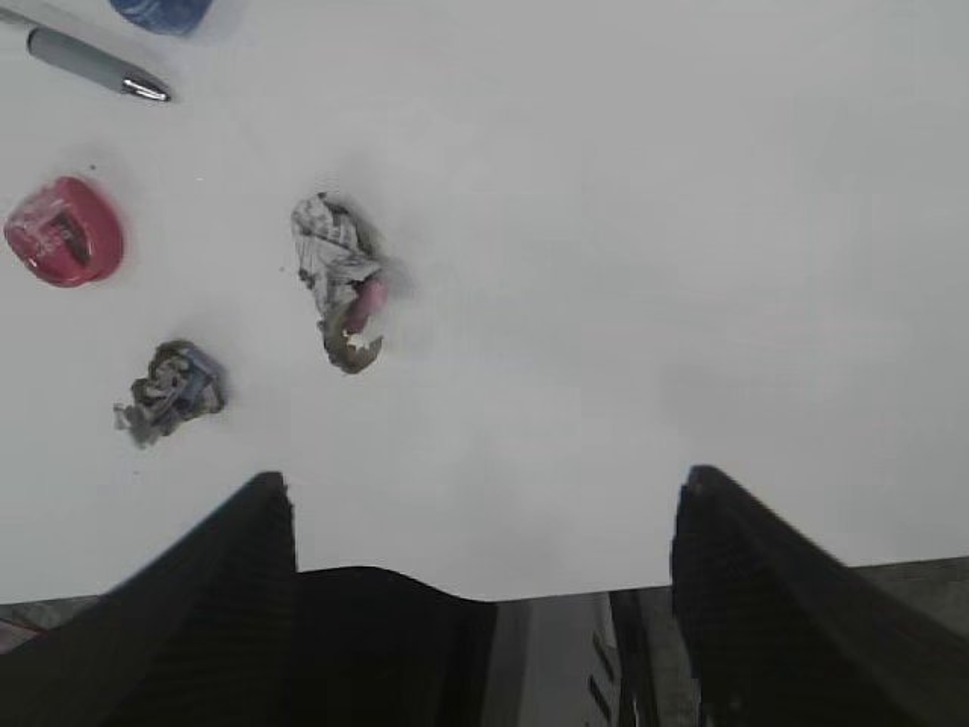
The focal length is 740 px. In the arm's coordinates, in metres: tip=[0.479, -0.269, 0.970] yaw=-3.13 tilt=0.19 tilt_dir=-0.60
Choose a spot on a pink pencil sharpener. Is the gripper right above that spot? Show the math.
Pink pencil sharpener: at (62, 230)
Going straight down, the gripper lands at: (544, 258)
Gap right in the picture ≈ -0.190 m
Gap up in the picture ≈ 0.008 m
Picture right, in the arm's axes = (cos(yaw), sin(yaw)) = (cos(-3.13), sin(-3.13)) = (-1.000, -0.012)
Picture up, in the arm's axes = (-sin(yaw), cos(yaw)) = (0.012, -1.000)
Move = gap right × picture right + gap up × picture up = -0.190 × (-1.000, -0.012) + 0.008 × (0.012, -1.000) = (0.190, -0.006) m
Goal = tip + move = (0.479, -0.269) + (0.190, -0.006) = (0.669, -0.275) m
Distance to move = √(0.190² + (-0.006)²) = 0.190 m
Lined up (within 0.02 m)? 0.190 ≥ 0.02, so no
